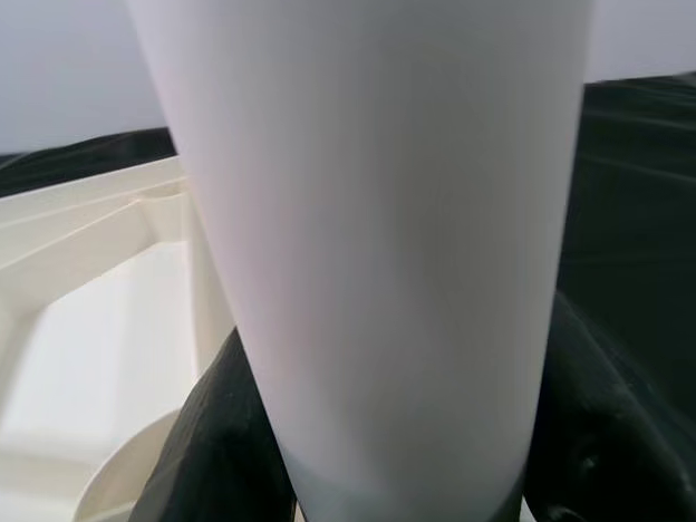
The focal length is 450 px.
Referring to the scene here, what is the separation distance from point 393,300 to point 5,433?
0.943ft

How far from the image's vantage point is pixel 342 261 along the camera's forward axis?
58 millimetres

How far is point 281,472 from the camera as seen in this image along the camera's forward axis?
64mm

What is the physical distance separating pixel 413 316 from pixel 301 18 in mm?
38

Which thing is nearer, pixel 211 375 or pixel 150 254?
pixel 211 375

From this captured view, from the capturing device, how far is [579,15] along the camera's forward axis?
0.154 ft

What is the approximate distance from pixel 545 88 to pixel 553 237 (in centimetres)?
2.1

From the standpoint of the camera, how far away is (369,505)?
61 millimetres

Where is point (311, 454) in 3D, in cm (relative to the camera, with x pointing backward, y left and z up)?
(-6.2, 0.5, -2.6)

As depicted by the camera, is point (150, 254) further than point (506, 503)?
Yes

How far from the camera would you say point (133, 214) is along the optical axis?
344 millimetres

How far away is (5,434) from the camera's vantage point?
251mm

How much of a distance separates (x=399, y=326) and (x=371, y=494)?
23 millimetres

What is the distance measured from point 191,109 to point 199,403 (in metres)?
0.038

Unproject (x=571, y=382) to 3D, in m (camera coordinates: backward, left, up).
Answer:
(-0.060, -0.030, -0.016)

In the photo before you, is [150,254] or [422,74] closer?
[422,74]

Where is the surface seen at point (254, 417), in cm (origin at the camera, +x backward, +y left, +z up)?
(-6.1, 1.3, -2.1)

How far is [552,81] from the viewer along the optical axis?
0.166 feet

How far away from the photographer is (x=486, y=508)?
0.201ft

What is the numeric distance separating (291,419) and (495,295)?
3.2cm

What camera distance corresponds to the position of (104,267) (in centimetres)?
34.3
